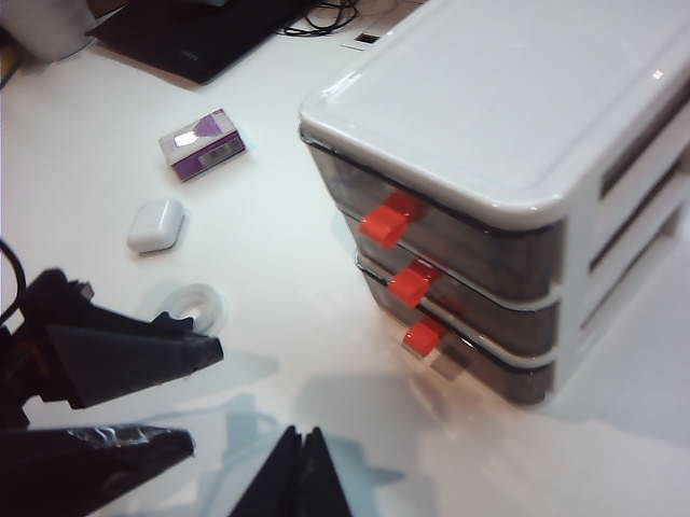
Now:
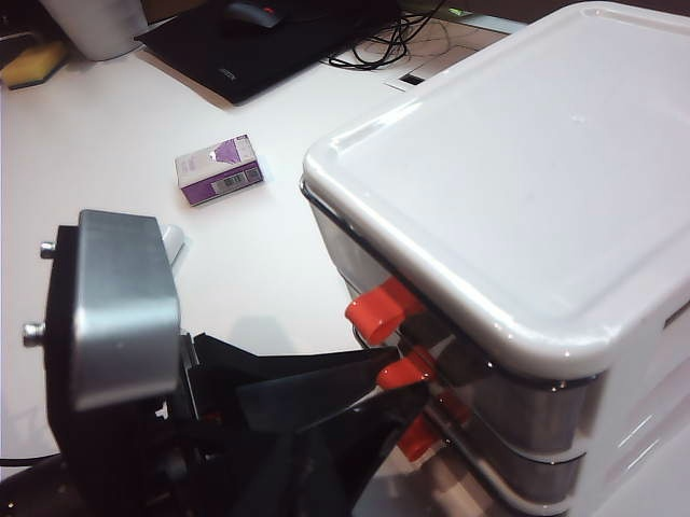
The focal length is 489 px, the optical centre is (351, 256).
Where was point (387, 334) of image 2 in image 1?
[395, 240]
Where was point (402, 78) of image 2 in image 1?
[357, 38]
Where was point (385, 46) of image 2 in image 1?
[335, 11]
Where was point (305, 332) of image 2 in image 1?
[311, 276]
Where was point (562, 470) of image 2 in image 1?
[544, 317]
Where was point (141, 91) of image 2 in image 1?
[104, 84]
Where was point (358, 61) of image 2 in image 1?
[313, 28]
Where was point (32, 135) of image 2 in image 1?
[4, 142]
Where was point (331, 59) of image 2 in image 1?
[286, 29]
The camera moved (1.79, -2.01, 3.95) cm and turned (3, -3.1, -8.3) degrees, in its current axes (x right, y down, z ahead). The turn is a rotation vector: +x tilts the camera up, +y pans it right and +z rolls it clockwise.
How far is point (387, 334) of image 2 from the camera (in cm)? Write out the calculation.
Match in image 1: (395, 240)
Lens distortion: small
Without the rotation = (395, 240) rotated by (-3, 3.1, 8.3) degrees = (422, 274)
Shift in y = 274 - 334 = -60 px
Pixels from centre = 274 - 256 = 18 px
Depth = (focal length × move down - pixels from centre × move ahead) / shift = (489 × (-2.01) - 18 × 3.95) / (-60) = (-982.89 - 71.1) / (-60) = -1053.99 / (-60) = 17.6 cm
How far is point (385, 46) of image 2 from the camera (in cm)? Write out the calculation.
Match in image 1: (335, 11)
Lens distortion: small
Without the rotation = (335, 11) rotated by (-3, 3.1, 8.3) degrees = (394, 44)
Shift in x = 394 - 385 = 9 px, too small to triangulate
Estimated depth ≈ 62.3 cm
